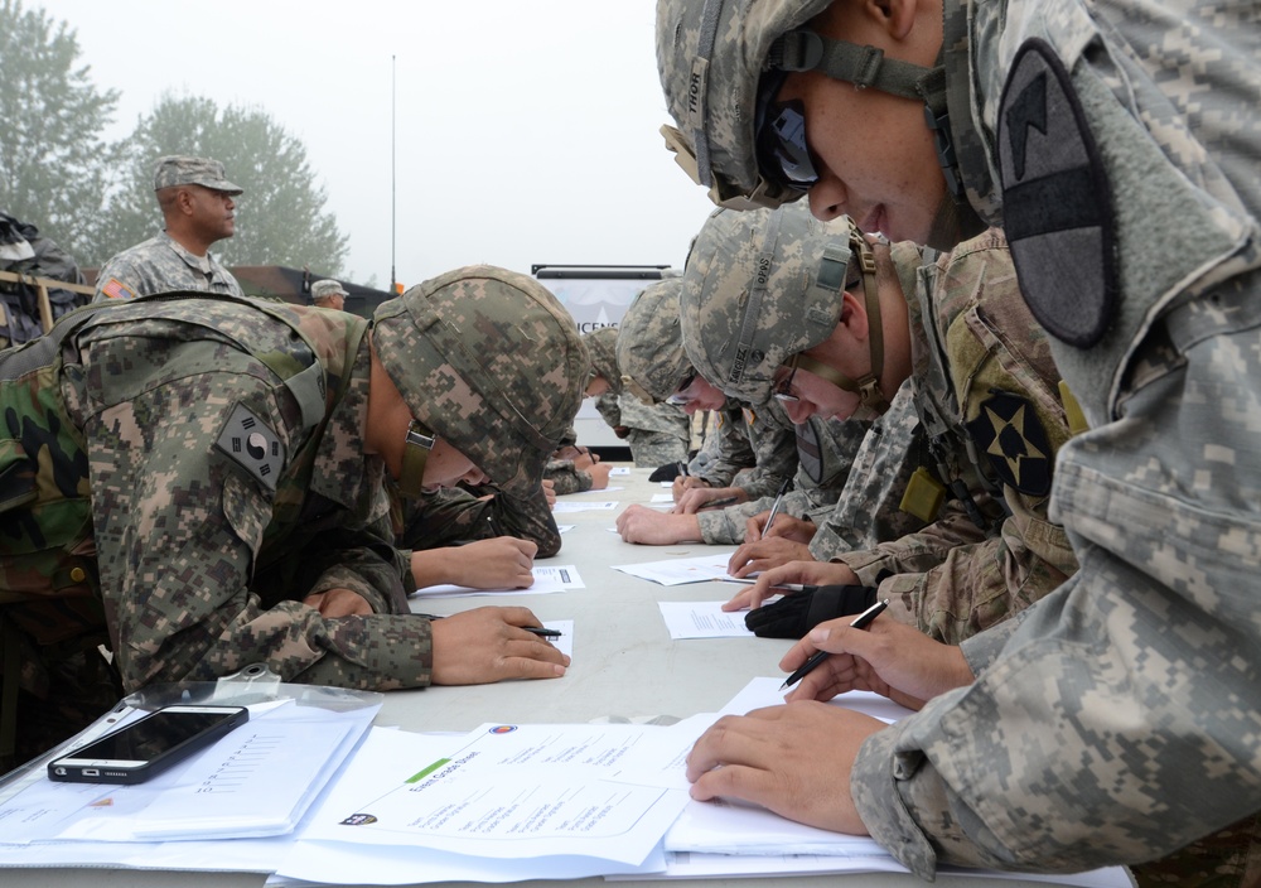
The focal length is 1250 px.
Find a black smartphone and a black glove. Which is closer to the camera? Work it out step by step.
Black smartphone: pixel (146, 746), depth ≈ 75.1 cm
Black glove: pixel (808, 609), depth ≈ 105.2 cm
Comparison: 75.1 < 105.2
Closer: black smartphone
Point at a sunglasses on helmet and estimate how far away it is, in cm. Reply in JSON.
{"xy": [782, 138], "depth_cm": 80.1}
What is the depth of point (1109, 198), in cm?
51.6
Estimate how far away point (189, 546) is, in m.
0.854
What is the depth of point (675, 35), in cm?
82.5
